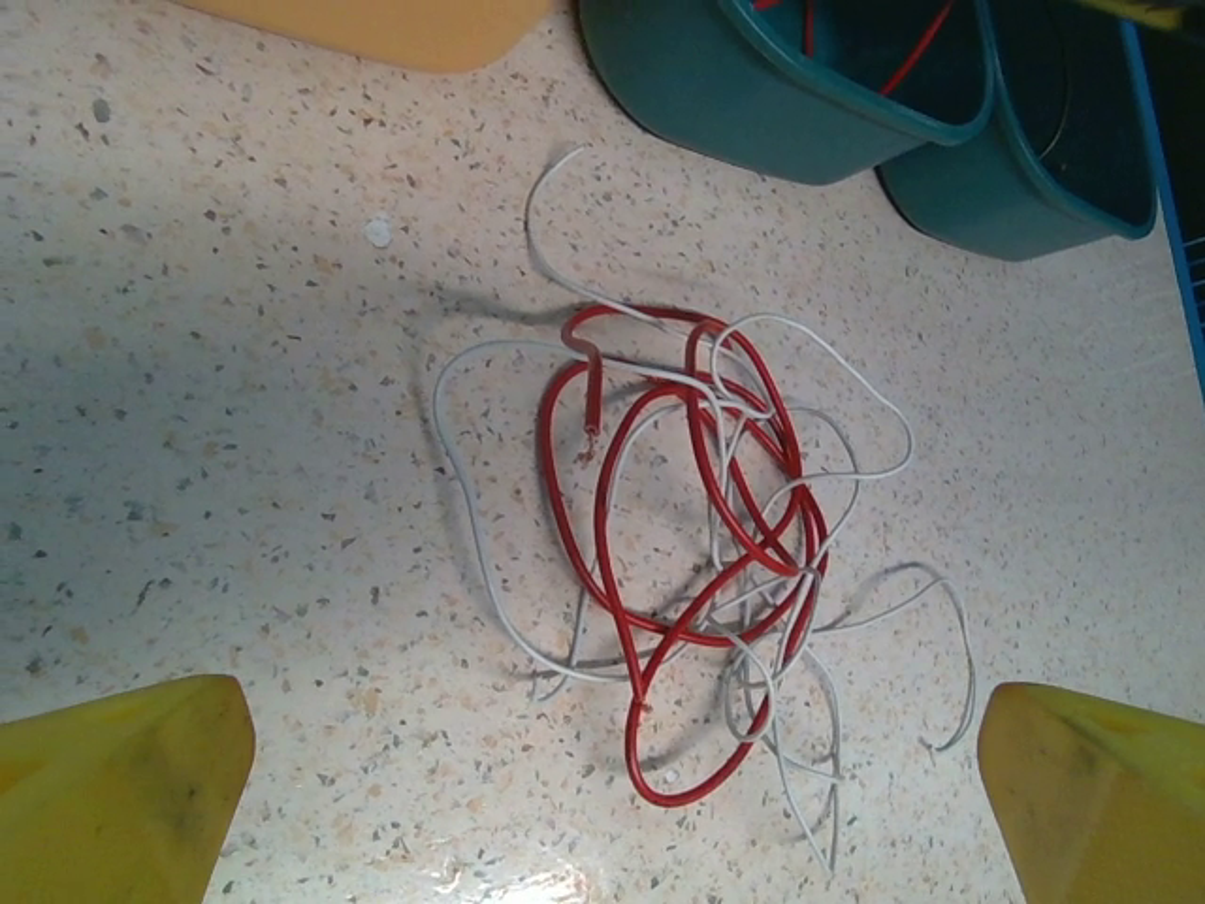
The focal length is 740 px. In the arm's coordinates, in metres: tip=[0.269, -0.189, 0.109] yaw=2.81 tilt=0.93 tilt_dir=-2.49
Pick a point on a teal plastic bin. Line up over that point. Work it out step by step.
Teal plastic bin: pixel (718, 76)
Where the gripper would land: (360, 683)
Offset right in the image ≈ 0.075 m
Offset up in the image ≈ 0.174 m
Image right, in the arm's axes = (cos(yaw), sin(yaw)) = (cos(2.81), sin(2.81)) = (-0.946, 0.326)
Image up, in the arm's axes = (-sin(yaw), cos(yaw)) = (-0.326, -0.946)
Move = offset right * image right + offset up * image up = 0.075 * (-0.946, 0.326) + 0.174 * (-0.326, -0.946) = (-0.128, -0.140) m
Goal = tip + move = (0.269, -0.189) + (-0.128, -0.140) = (0.141, -0.329) m
Distance to move = sqrt((-0.128)^2 + (-0.140)^2) = 0.190 m
Lined up already (within 0.02 m)? 0.190 >= 0.02, so no
